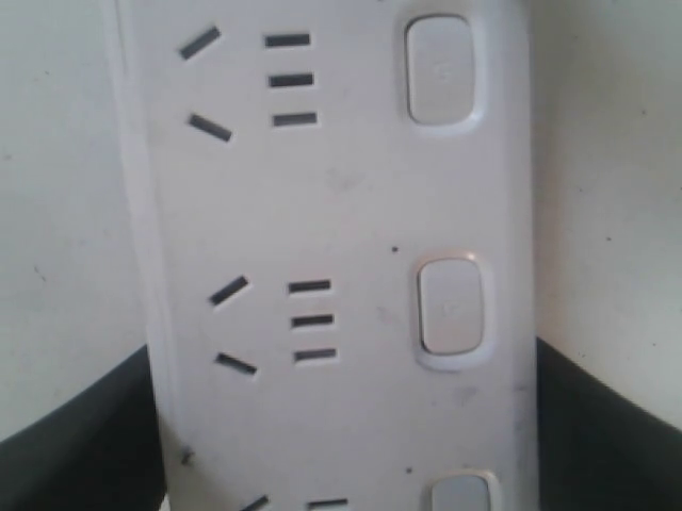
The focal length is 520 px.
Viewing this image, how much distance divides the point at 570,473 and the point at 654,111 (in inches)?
3.17

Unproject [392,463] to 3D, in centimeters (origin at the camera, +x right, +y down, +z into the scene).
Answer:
(1.0, 4.1, 9.4)

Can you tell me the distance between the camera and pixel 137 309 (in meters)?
0.124

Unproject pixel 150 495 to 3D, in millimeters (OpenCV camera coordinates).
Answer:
(-36, 51, 102)

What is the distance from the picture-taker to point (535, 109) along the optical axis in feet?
0.389

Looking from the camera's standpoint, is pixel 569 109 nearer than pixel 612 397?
No

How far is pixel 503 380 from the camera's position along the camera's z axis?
9.2cm

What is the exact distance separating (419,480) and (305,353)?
3.2 centimetres

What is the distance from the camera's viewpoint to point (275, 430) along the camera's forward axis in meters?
0.092

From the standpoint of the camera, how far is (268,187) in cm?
8.5

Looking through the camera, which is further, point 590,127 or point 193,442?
point 590,127

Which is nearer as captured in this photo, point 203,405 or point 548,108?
point 203,405

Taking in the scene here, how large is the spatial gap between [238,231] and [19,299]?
0.227 feet

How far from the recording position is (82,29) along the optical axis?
0.379ft

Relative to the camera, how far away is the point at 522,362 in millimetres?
95

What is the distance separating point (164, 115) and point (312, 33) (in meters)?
0.026

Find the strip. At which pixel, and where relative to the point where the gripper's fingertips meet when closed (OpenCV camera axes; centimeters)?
[341, 212], offset (-0.1, -3.5, -3.4)

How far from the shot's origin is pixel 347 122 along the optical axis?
0.084 m
